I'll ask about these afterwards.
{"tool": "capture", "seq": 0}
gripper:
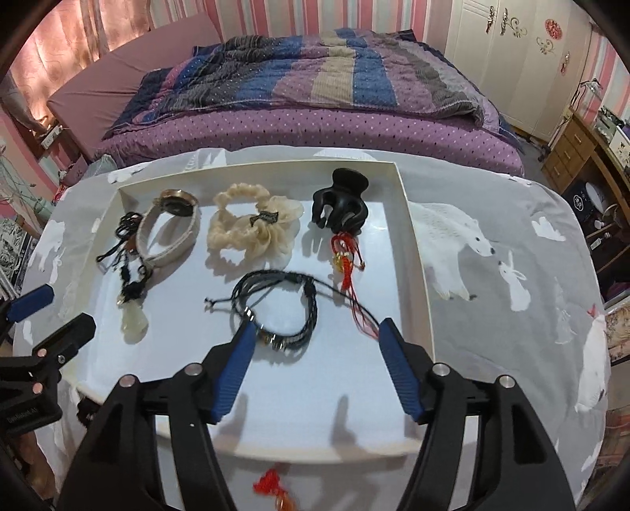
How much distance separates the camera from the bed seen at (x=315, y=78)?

roughly 834mm

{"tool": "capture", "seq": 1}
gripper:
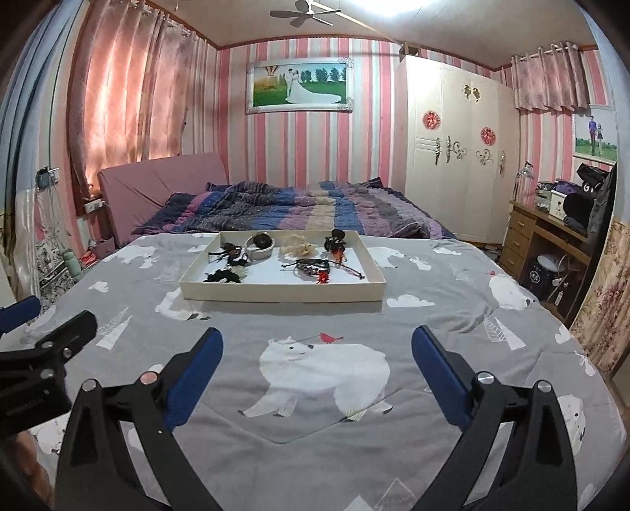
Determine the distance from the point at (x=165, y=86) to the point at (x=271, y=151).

roughly 1632mm

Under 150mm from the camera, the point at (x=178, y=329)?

nope

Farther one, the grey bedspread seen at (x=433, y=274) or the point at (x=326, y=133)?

the point at (x=326, y=133)

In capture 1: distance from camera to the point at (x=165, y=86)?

roughly 1458mm

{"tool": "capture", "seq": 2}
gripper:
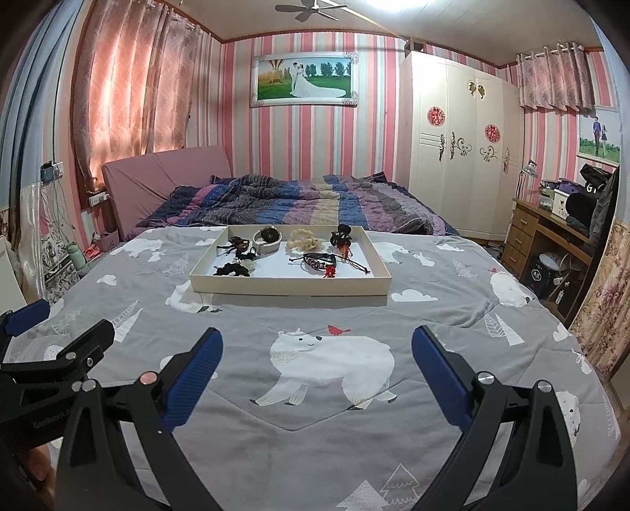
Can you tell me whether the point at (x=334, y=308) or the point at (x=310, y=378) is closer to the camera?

the point at (x=310, y=378)

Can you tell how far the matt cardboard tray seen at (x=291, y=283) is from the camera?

roughly 365mm

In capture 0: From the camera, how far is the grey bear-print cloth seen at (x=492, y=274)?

roughly 186mm

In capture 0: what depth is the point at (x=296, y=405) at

roughly 151mm

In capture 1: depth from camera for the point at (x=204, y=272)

roughly 439mm

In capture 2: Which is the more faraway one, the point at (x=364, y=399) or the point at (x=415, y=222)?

the point at (x=415, y=222)

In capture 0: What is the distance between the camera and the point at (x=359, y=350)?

roughly 168mm

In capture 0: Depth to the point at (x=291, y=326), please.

roughly 178mm

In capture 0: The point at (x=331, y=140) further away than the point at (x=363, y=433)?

yep

